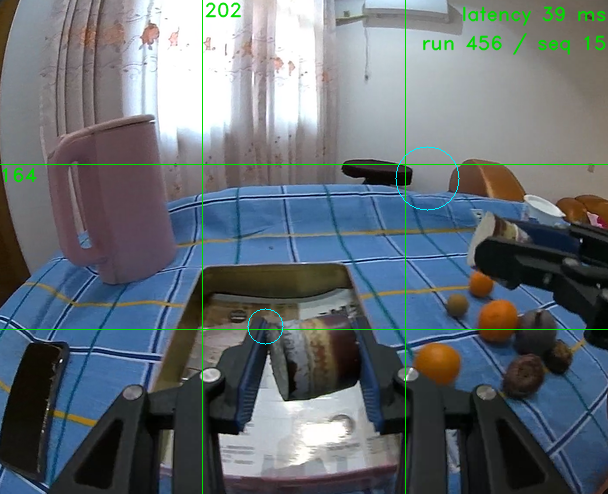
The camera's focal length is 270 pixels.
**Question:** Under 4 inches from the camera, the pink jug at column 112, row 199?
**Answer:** No

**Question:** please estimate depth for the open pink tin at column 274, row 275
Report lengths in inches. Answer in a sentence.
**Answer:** I'd estimate 10.6 inches.

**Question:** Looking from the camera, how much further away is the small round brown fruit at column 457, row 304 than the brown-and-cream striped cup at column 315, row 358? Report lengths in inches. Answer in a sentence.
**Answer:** The gap is 6.3 inches.

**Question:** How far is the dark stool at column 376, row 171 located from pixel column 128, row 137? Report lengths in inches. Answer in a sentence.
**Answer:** It comes to 78.0 inches.

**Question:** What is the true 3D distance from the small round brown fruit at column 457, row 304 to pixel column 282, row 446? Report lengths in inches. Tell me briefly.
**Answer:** About 8.7 inches apart.

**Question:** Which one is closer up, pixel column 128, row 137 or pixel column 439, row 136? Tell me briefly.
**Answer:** Going with pixel column 128, row 137.

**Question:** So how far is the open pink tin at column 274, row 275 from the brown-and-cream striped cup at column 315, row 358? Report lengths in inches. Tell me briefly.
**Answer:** Looks like 7.2 inches.

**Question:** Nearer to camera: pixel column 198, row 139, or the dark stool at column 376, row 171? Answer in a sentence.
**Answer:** Pretty sure it's pixel column 198, row 139.

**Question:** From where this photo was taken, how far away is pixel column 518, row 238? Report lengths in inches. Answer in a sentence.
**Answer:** Pixel column 518, row 238 sits about 4.0 inches away.

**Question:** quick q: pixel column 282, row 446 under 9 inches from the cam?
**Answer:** Yes

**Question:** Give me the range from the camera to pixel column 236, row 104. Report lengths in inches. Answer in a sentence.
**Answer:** I'd say 48.7 inches.

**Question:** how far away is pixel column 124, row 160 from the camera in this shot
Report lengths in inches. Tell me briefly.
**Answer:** 10.2 inches or so.

